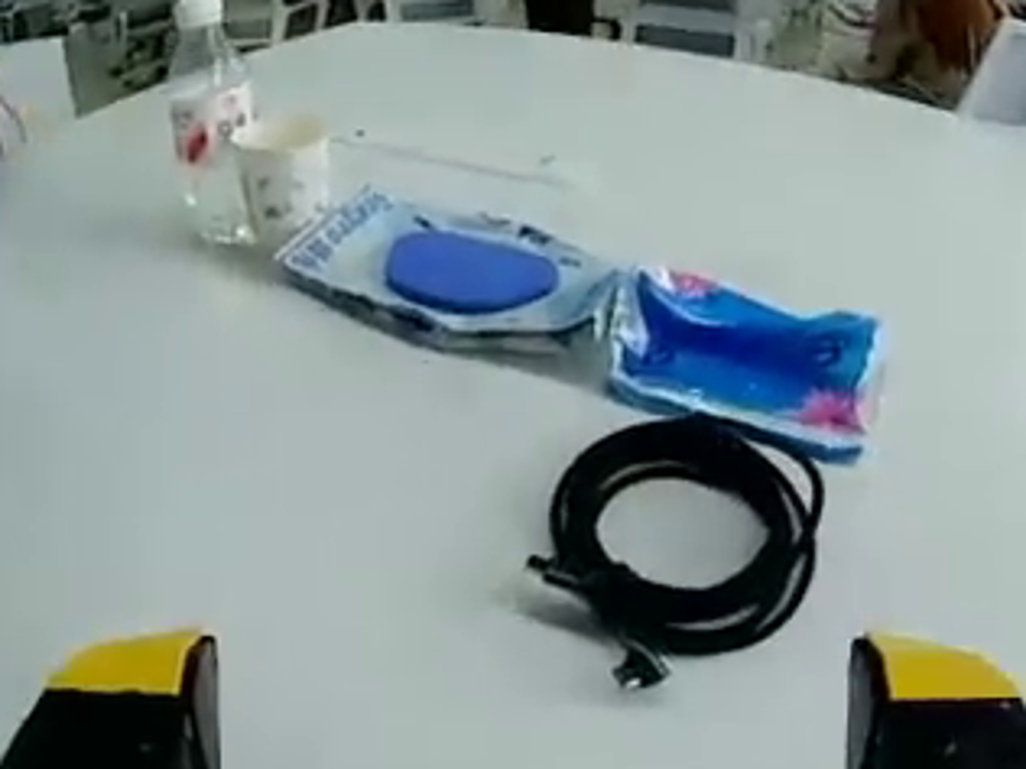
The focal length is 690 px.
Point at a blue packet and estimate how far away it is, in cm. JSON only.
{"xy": [748, 361], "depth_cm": 33.9}
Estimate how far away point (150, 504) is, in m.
0.27
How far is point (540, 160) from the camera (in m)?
0.60
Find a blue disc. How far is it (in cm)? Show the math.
Location: (456, 274)
Edge pixels: (384, 261), (557, 287)
Apparent span = √((557 - 384)² + (287 - 261)²) = 175 px
Actual span ≈ 11.0 cm
Depth = focal length · actual span / apparent span = 690 · 11.0 / 175 = 43.4 cm
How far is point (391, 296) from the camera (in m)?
0.40
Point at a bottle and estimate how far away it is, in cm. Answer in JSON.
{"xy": [209, 118], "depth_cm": 41.2}
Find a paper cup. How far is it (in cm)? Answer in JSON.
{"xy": [284, 183], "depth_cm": 41.2}
